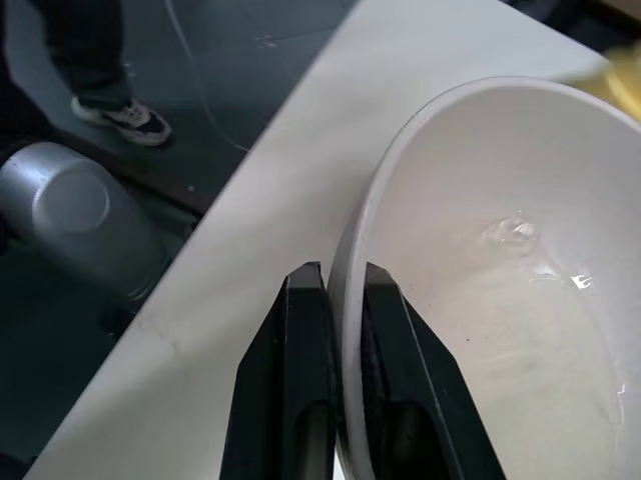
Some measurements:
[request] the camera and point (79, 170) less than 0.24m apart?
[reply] nope
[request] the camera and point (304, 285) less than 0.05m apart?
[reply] nope
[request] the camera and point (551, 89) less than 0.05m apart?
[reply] nope
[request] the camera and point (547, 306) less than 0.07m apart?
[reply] nope
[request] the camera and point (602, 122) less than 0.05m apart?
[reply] nope
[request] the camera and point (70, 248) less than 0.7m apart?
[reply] yep
